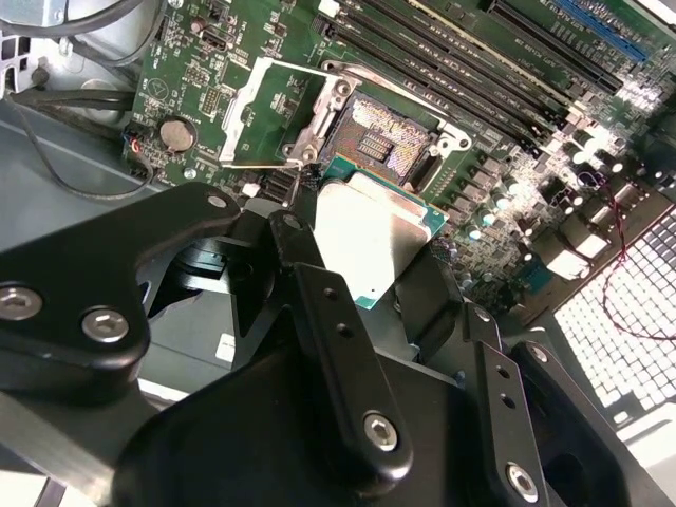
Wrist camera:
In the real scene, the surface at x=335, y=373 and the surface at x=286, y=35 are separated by 8.4 inches, point to point.
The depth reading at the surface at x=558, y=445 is 3.8 inches.
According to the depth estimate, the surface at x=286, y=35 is 9.0 inches from the camera.
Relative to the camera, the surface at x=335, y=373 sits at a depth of 2.7 inches.
